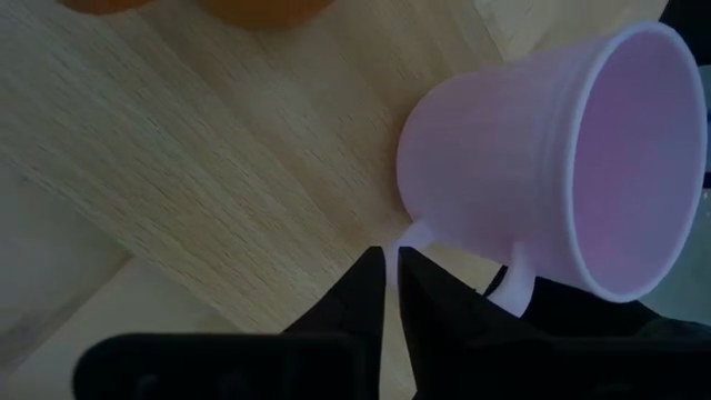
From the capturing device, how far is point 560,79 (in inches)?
4.11

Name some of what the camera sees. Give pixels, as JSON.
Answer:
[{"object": "orange mug", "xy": [261, 9]}]

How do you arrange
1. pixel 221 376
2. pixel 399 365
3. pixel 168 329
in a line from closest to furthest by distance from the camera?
pixel 221 376 → pixel 168 329 → pixel 399 365

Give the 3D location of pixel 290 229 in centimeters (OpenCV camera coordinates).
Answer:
(-3.1, 1.2, 16.4)

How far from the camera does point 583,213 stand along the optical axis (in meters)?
0.154

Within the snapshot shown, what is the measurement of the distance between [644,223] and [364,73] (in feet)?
0.440

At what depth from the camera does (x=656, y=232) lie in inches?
5.41

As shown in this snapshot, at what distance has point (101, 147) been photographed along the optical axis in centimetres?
12.6

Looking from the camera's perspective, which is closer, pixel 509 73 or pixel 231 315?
pixel 509 73

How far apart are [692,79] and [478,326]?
0.436 feet

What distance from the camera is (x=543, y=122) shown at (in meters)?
0.104

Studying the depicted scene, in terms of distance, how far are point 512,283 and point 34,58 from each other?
0.555 ft

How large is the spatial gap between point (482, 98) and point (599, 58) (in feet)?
0.128

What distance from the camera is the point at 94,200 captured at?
0.420 feet

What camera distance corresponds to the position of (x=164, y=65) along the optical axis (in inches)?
5.17

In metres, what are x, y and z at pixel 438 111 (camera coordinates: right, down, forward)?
(0.034, -0.039, 0.154)

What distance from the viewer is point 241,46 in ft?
0.468

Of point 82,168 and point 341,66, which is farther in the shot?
point 341,66
